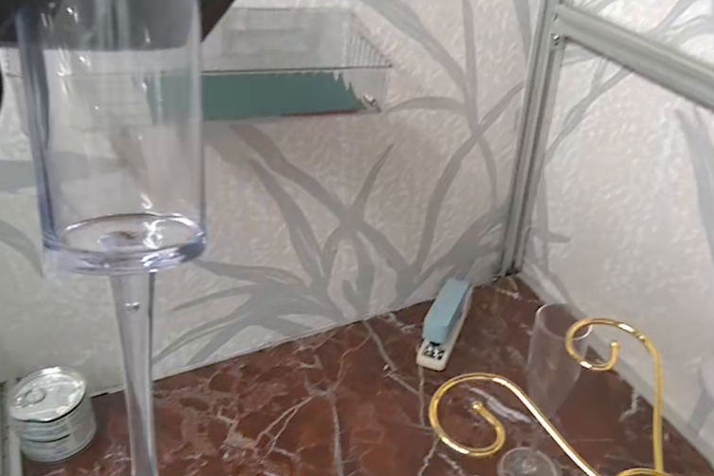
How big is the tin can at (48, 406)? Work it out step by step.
True span ≈ 9.5 cm
Endpoints: (39, 369), (63, 459)
Span in pixels = √((63 − 39)² + (459 − 369)²) = 93 px
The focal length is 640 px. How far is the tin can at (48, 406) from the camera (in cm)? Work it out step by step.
Distance from the camera = focal length × true span / span in pixels = 640 × 9.5 / 93 = 65.4 cm
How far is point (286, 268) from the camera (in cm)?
89.8
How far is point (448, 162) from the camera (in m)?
0.950
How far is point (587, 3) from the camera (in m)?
0.858
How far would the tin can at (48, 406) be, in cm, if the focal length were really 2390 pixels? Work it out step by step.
Distance from the camera = focal length × true span / span in pixels = 2390 × 9.5 / 93 = 244.1 cm
